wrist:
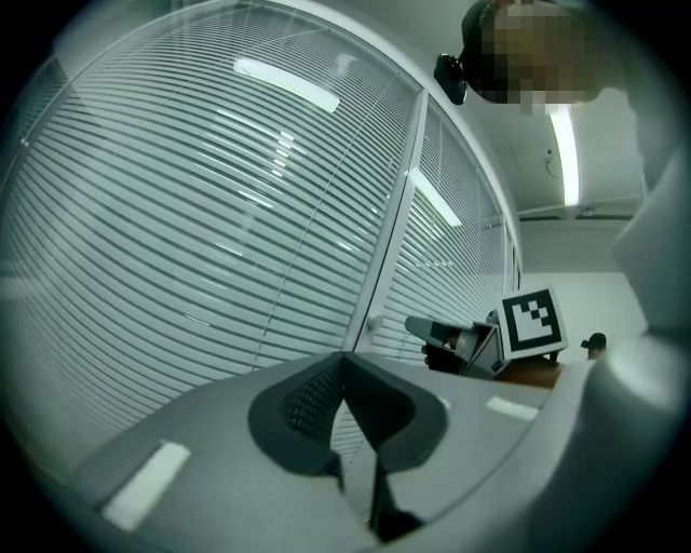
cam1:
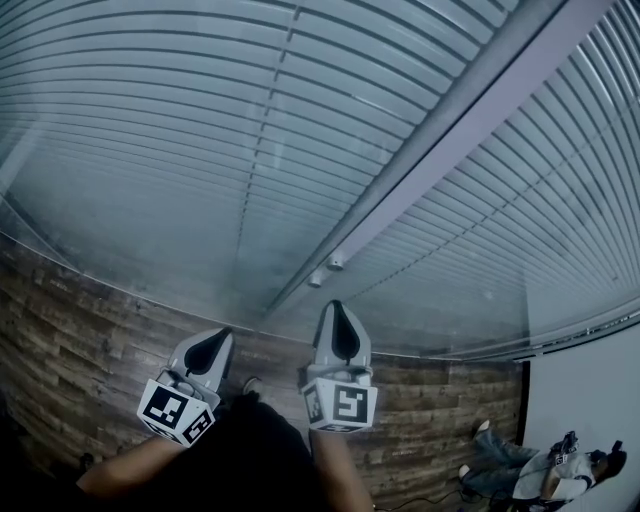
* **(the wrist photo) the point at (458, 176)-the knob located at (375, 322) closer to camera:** The knob located at (375, 322).
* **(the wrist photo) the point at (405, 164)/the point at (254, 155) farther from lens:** The point at (405, 164).
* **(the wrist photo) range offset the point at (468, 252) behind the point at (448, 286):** 9 centimeters.
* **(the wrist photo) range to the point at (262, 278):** 24 centimeters.
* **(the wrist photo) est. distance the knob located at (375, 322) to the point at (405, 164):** 43 centimeters.
